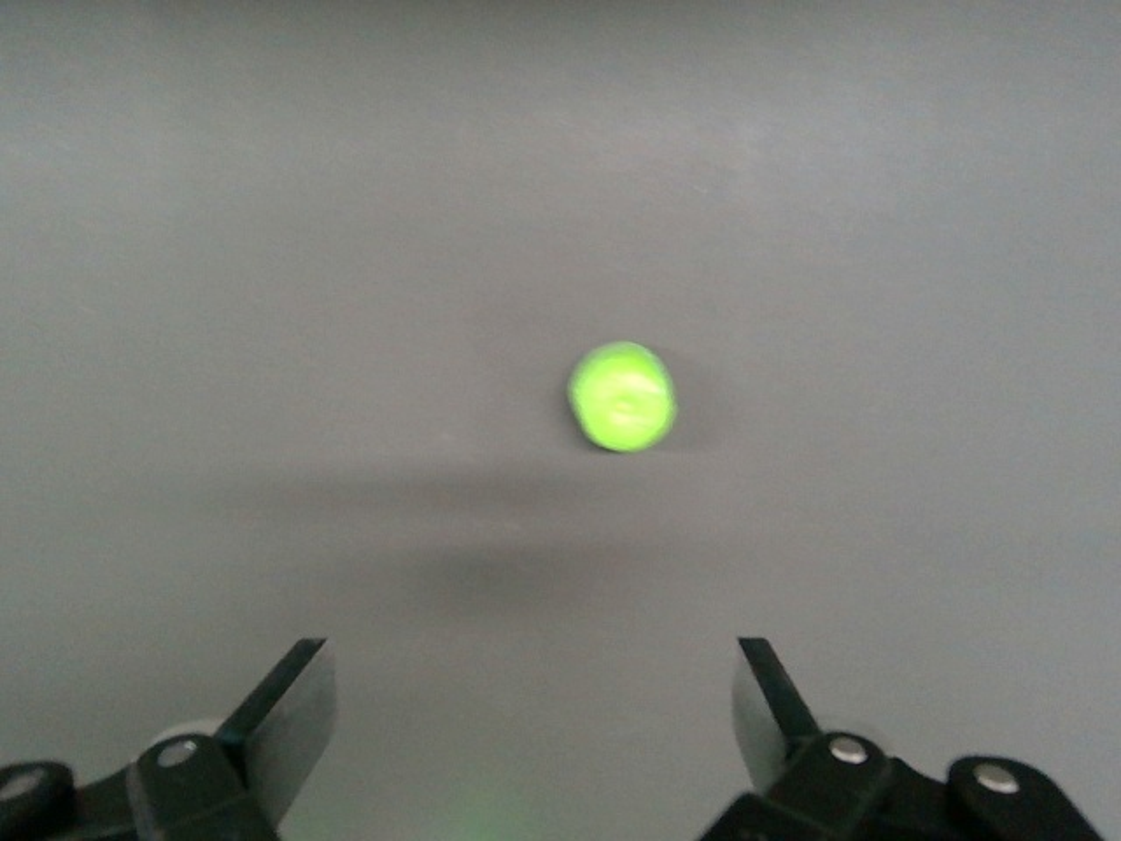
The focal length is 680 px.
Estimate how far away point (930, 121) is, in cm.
47.0
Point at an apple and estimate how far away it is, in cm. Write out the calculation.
Pixel: (624, 398)
Edge pixels: (604, 345), (640, 451)
Size in the image = sqrt((640 - 604)^2 + (451 - 345)^2) = 112 px
Actual size ≈ 7.7 cm
Depth = focal length * actual size / size in the image = 680 * 7.7 / 112 = 46.8 cm
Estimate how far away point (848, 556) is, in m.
0.54
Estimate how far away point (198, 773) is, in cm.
10.1
